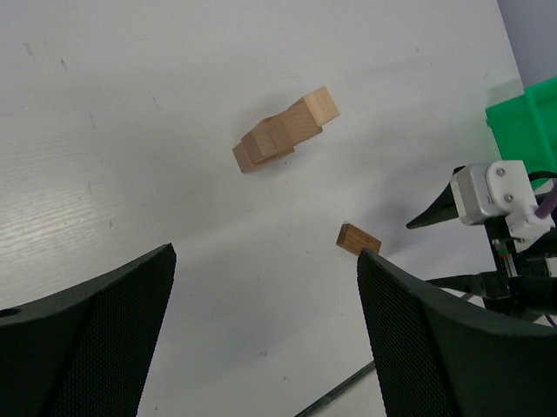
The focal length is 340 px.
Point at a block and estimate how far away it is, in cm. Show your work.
Location: (352, 239)
Opposite edges: (353, 253), (363, 232)
Apparent size = sqrt((363 - 353)^2 + (253 - 232)^2) = 23 px
Real size: about 3.1 cm
Distance = focal length * real size / apparent size = 340 * 3.1 / 23 = 45.8 cm
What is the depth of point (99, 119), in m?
0.331
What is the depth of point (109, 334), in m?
0.094
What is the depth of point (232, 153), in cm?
39.0
